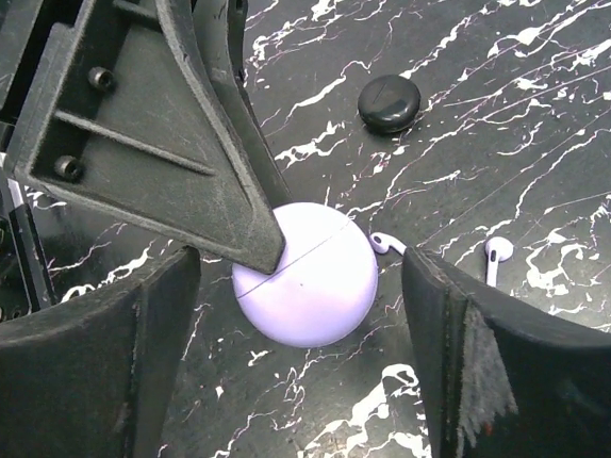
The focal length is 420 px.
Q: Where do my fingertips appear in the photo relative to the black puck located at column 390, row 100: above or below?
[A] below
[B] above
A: A
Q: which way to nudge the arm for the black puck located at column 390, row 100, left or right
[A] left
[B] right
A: B
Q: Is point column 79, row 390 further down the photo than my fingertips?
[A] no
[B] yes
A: B
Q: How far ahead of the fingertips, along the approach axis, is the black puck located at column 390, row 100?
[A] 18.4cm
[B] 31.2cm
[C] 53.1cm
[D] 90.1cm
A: A
